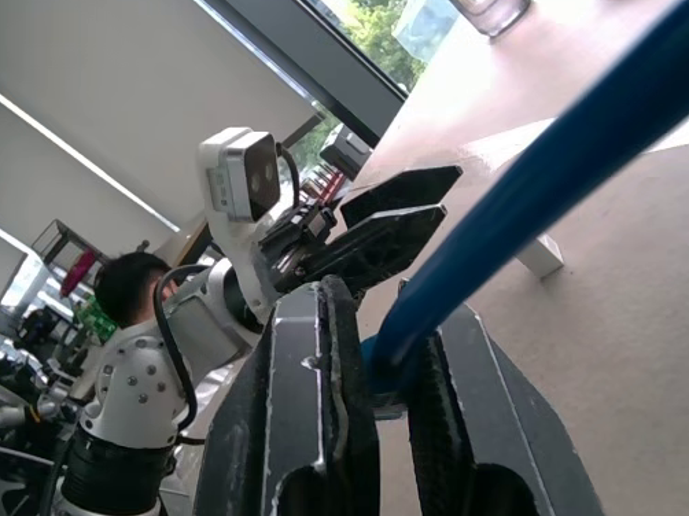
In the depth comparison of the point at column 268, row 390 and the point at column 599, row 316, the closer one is the point at column 268, row 390.
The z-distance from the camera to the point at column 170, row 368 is 12.8 in.
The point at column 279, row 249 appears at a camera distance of 11.5 in.
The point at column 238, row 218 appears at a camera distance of 11.2 in.
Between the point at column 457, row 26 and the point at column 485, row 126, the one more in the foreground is the point at column 485, row 126.
